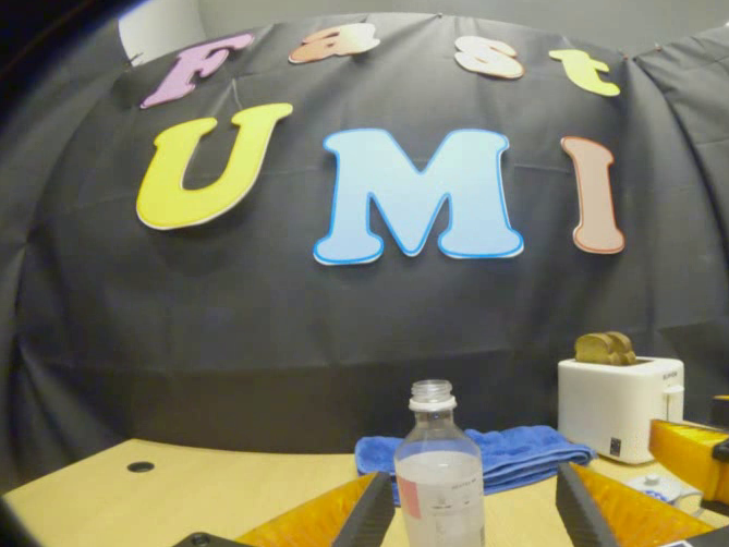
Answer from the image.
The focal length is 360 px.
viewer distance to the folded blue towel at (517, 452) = 42.5 cm.
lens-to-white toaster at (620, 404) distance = 36.1 cm.
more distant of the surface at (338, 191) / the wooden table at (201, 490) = The surface at (338, 191).
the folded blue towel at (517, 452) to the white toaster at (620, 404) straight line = 18.3 cm.
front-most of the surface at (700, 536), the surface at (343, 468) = The surface at (700, 536).
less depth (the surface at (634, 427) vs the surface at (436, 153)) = The surface at (634, 427).
